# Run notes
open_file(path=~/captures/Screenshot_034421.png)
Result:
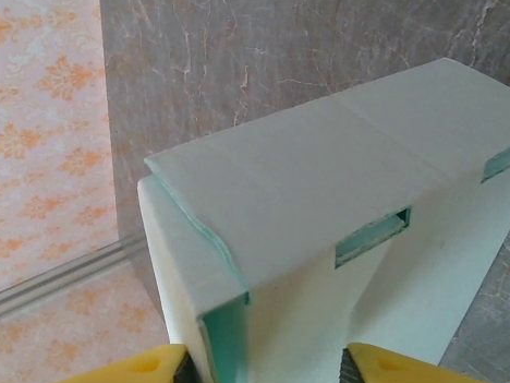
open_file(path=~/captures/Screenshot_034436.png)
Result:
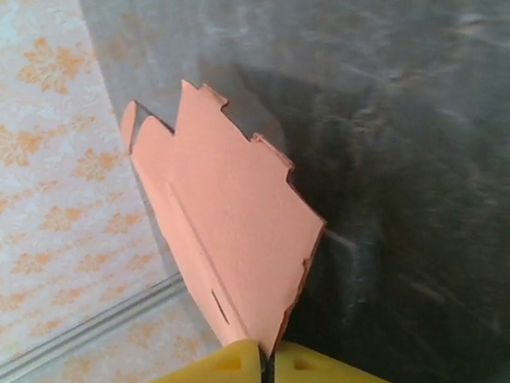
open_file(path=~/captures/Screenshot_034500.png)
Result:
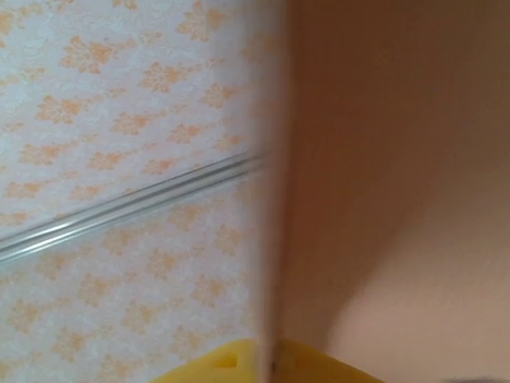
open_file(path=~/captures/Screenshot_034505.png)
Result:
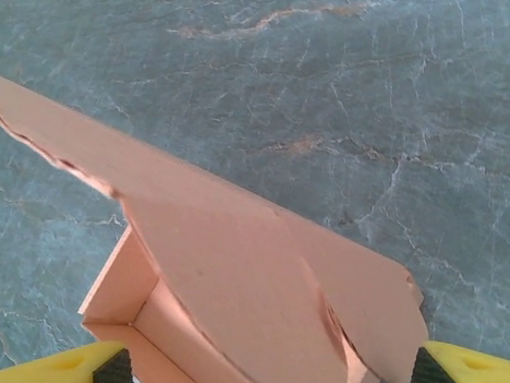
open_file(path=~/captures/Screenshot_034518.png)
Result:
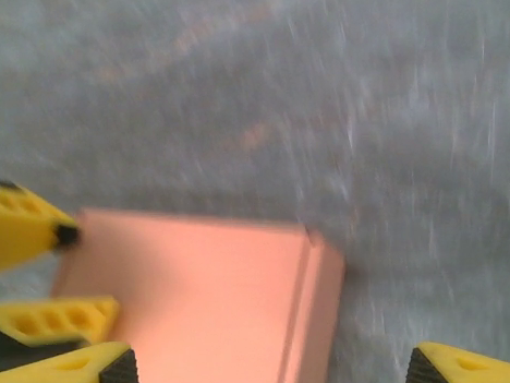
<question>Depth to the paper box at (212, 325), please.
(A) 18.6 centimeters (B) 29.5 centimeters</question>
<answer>A</answer>
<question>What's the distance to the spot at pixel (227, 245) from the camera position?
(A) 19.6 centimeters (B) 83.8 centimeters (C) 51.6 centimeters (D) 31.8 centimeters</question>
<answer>A</answer>
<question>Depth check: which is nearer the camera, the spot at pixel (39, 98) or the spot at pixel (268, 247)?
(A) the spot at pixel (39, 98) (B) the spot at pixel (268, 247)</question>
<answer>B</answer>
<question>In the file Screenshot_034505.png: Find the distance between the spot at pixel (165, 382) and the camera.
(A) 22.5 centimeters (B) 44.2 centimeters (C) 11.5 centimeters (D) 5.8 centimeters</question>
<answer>A</answer>
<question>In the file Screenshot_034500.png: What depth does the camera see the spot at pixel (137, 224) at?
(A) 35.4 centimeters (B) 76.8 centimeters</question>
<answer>B</answer>
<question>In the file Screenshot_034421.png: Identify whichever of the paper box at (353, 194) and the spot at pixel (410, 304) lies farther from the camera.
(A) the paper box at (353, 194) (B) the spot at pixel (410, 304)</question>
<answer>B</answer>
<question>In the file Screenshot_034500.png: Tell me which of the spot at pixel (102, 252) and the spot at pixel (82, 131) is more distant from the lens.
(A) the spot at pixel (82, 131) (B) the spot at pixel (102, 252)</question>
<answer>B</answer>
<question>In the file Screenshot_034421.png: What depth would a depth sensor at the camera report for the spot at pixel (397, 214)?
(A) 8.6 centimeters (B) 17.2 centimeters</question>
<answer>A</answer>
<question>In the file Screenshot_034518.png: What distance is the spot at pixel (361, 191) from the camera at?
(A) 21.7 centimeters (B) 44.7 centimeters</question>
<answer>A</answer>
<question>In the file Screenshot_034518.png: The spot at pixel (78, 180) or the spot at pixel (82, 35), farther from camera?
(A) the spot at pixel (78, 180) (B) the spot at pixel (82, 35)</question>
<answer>B</answer>
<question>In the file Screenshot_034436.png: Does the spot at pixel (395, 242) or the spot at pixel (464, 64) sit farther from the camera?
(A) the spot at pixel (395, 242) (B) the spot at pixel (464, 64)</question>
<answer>A</answer>
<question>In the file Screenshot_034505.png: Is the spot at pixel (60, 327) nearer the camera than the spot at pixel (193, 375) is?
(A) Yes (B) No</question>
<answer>B</answer>
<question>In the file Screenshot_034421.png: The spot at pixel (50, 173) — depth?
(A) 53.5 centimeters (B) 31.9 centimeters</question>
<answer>A</answer>
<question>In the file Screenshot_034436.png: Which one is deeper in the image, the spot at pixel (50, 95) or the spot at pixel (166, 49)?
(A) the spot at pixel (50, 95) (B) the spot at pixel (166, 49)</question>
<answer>A</answer>
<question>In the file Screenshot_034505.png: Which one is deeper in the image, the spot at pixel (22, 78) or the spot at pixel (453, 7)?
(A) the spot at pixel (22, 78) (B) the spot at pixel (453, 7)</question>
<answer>A</answer>
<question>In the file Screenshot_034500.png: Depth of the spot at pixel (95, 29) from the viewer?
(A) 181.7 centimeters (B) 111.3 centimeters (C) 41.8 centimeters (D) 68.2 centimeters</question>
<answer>C</answer>
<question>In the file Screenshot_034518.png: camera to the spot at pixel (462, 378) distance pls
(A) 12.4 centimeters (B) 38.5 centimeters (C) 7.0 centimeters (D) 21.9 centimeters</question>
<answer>C</answer>
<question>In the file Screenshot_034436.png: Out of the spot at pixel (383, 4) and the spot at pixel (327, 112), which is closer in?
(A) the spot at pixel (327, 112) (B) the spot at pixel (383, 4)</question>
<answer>B</answer>
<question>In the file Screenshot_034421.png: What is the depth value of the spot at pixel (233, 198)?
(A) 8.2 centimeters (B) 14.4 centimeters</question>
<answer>A</answer>
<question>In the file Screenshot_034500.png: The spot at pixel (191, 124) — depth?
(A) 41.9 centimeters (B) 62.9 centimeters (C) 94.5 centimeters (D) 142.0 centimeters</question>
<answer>B</answer>
